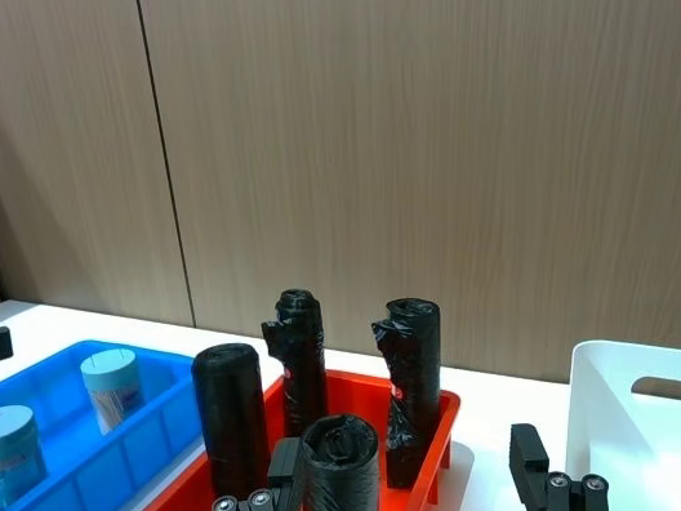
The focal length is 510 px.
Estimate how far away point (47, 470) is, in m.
0.476
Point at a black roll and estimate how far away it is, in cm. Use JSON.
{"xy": [406, 337], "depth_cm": 40.6}
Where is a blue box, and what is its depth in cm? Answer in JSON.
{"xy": [97, 470], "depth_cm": 40.0}
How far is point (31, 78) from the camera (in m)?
0.687
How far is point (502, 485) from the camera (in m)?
0.456
